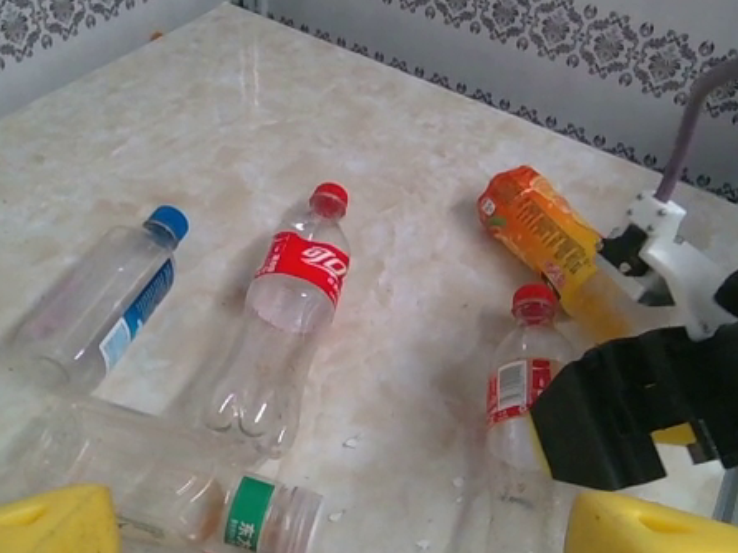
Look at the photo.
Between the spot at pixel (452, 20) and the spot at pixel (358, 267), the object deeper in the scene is the spot at pixel (452, 20).
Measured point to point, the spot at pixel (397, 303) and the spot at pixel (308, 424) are 0.129 m apart.
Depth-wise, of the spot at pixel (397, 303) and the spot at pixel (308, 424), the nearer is the spot at pixel (308, 424).
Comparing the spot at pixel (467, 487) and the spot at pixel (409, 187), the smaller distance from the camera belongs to the spot at pixel (467, 487).
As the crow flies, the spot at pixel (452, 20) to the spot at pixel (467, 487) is 0.564 m.
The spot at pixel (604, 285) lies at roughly 0.481 m from the camera.
